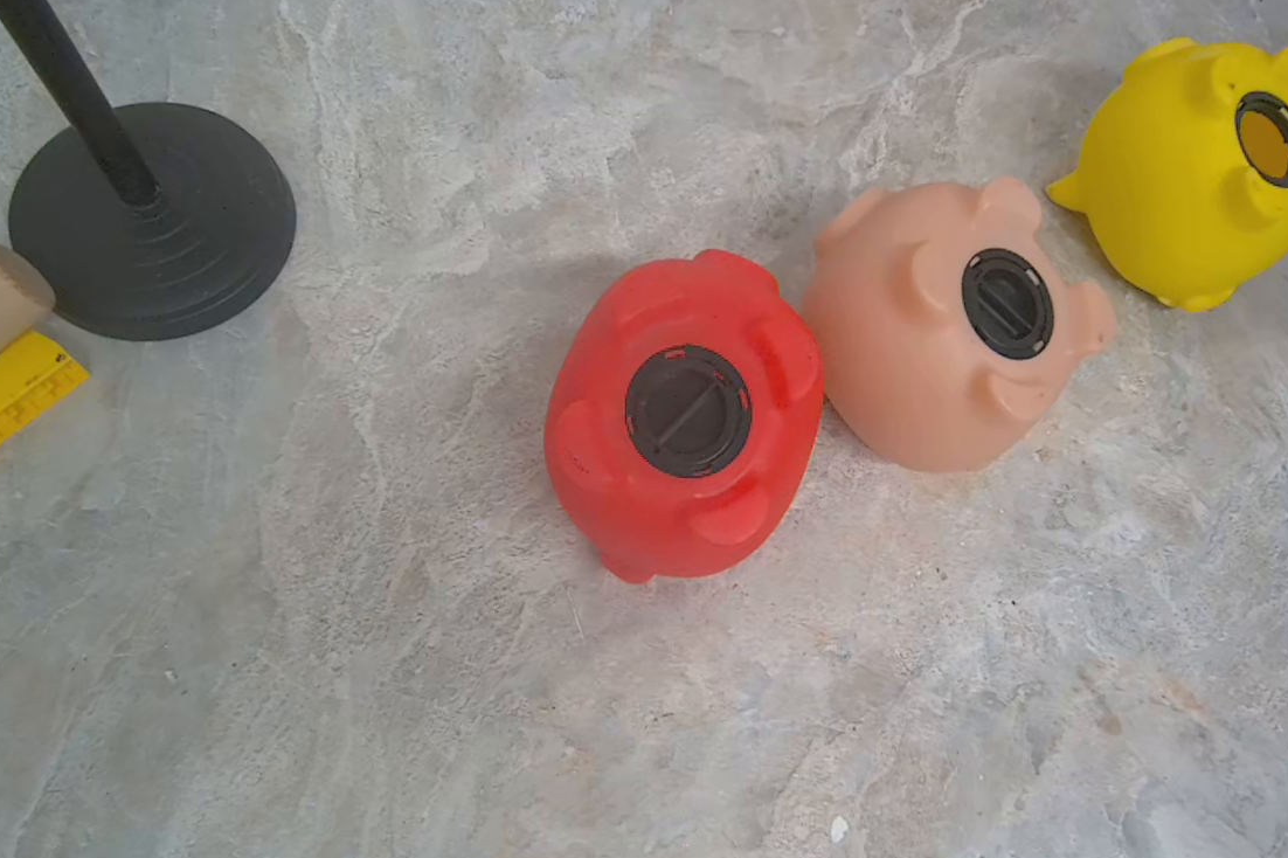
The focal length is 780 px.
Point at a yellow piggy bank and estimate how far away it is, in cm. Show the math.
Pixel: (1204, 180)
Edges: (1135, 61), (1284, 254)
Size in the image = √((1284 − 1135)² + (254 − 61)²) = 244 px
Physical size ≈ 11.7 cm
Distance from the camera = focal length × physical size / size in the image = 780 × 11.7 / 244 = 37.4 cm
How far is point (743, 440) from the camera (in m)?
0.269
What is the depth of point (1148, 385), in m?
0.408
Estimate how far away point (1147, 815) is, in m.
0.334
